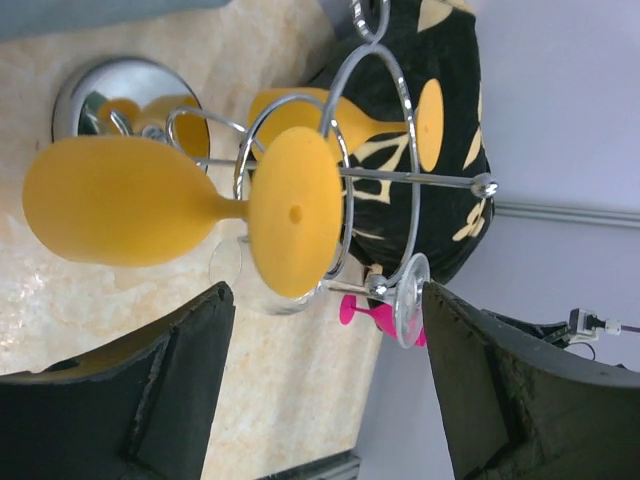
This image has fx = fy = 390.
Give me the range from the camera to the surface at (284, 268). 0.170 metres or so.
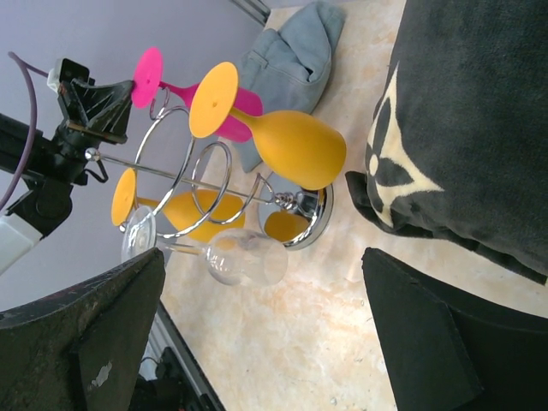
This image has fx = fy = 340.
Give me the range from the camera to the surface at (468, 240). 0.337 metres or so.
